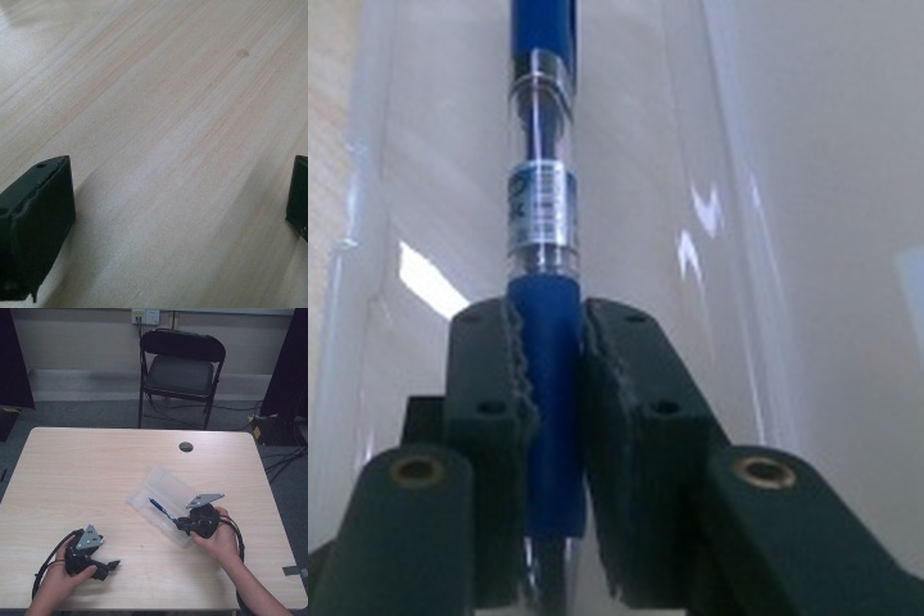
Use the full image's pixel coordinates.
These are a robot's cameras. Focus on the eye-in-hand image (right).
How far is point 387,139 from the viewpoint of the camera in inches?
6.14

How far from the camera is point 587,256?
14.7 cm

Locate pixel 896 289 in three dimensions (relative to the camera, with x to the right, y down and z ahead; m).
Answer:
(0.053, -0.003, 0.150)

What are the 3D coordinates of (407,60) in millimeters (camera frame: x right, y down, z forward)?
(-50, -60, 166)

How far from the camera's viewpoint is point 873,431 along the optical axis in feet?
0.450

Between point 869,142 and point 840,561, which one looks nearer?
point 840,561

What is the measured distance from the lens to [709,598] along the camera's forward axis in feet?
0.235

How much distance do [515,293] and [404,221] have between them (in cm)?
6.5

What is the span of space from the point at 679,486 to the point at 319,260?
0.325ft

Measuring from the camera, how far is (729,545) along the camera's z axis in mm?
65

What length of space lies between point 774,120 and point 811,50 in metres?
0.023

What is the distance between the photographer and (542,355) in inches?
3.54

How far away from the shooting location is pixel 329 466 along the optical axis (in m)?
0.122

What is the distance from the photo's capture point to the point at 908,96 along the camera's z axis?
0.568 feet

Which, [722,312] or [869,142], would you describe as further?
[869,142]

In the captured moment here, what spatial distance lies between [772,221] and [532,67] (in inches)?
2.65

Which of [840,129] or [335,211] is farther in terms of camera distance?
[840,129]
